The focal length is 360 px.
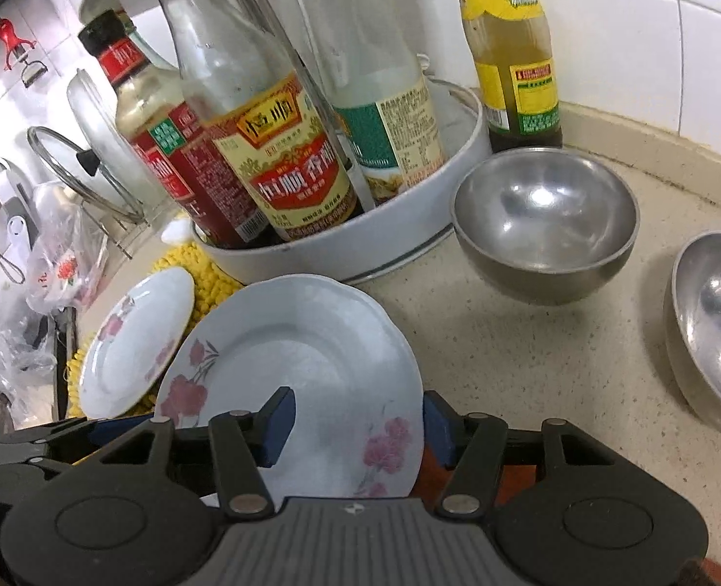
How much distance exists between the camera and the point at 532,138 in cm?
27.3

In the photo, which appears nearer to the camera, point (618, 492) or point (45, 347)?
point (618, 492)

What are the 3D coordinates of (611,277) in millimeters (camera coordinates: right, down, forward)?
(137, -10, 162)

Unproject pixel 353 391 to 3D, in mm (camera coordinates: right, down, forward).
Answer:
(-3, 43, 154)

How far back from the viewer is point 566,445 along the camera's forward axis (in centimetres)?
7.4

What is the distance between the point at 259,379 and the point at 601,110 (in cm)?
36.8

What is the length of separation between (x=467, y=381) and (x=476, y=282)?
76 mm

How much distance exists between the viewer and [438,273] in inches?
10.28

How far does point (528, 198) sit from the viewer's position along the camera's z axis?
0.236 metres

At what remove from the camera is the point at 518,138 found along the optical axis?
0.275m

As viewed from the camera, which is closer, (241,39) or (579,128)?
(241,39)

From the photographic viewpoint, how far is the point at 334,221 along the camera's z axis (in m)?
0.242

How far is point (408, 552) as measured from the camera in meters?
0.043

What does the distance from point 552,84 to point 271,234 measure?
0.925 feet

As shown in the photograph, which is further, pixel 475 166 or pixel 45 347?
pixel 45 347

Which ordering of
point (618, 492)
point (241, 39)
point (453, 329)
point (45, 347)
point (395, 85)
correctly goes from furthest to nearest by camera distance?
1. point (45, 347)
2. point (453, 329)
3. point (395, 85)
4. point (241, 39)
5. point (618, 492)

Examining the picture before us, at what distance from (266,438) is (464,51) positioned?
1.327 feet

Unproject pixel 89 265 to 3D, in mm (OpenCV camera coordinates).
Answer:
(-427, -51, 449)

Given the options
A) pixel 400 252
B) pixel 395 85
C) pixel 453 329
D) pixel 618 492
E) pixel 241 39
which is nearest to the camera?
pixel 618 492

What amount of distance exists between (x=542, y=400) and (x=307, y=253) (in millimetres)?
176

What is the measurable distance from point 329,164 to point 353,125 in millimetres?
30

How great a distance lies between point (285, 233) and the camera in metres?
0.247

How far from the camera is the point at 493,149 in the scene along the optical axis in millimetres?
306
